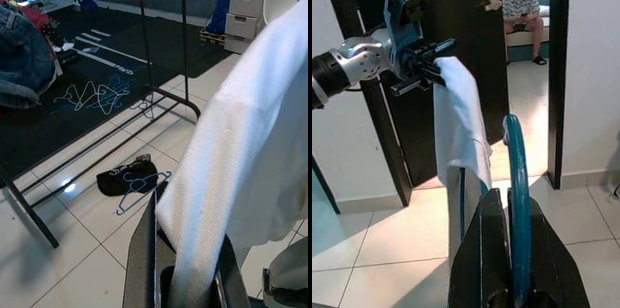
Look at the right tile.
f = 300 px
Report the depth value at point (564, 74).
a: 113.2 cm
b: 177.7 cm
a
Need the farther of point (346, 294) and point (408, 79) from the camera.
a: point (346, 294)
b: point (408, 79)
a
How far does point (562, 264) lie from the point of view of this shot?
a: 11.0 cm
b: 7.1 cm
b
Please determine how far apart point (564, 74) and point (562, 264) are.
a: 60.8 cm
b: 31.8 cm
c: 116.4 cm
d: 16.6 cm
c
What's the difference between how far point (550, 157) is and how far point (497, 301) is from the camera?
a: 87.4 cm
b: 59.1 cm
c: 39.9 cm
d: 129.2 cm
d
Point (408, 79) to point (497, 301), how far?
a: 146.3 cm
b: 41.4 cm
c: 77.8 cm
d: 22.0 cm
b
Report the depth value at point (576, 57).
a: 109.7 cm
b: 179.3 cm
a
